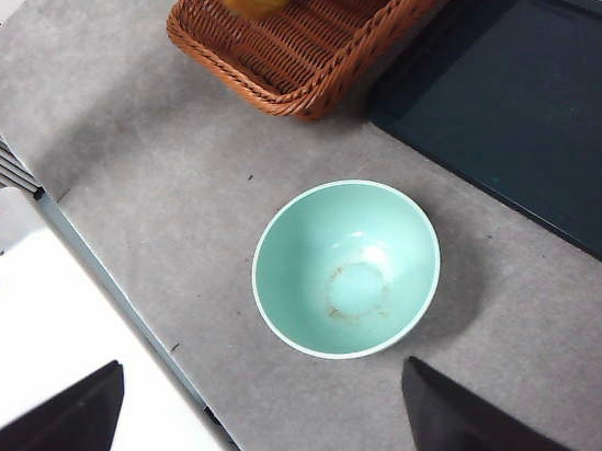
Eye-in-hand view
- How much more must the gripper move forward for its fingers to be level with the bowl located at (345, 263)?
- 23.9 cm
- If you want to line up with the bowl, is it a left or a right move?
- right
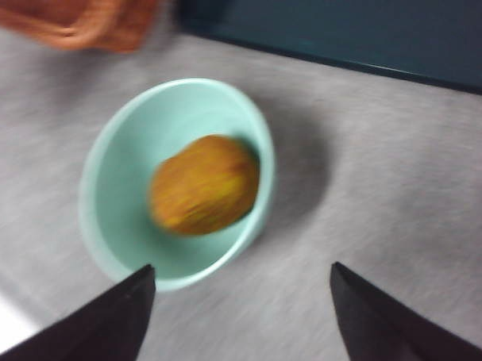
- How much more must the gripper move forward for its fingers to be level with the brown fruit?
- 8.8 cm
- If you want to line up with the brown fruit, is it a left or a right move?
- left
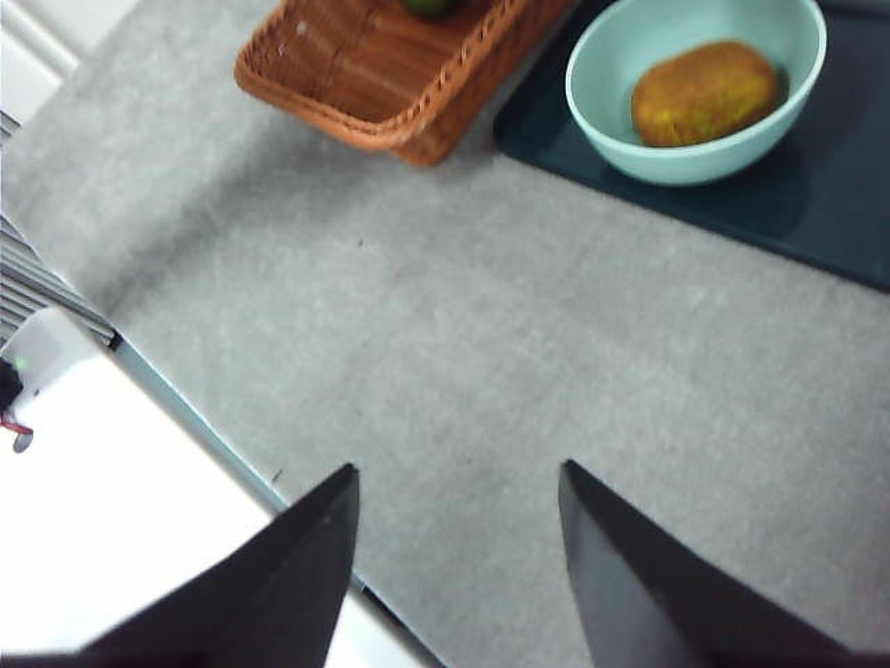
- How much more must the gripper move forward for its fingers to be level with the bowl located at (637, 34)?
- 28.2 cm
- If you want to line up with the bowl, is it a left or a right move?
- right
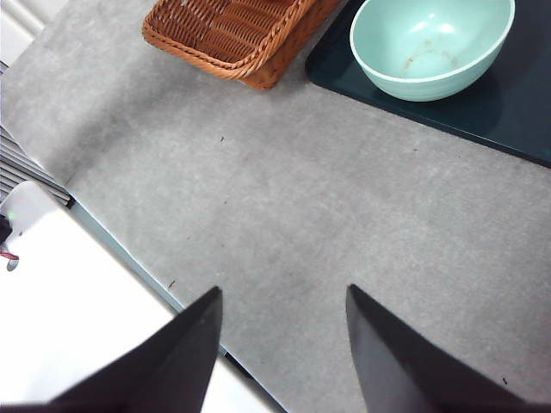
- How much more must the gripper move forward for its fingers to be level with the bowl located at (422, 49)?
- 28.0 cm
- If you want to line up with the bowl, is it a left or a right move?
- right
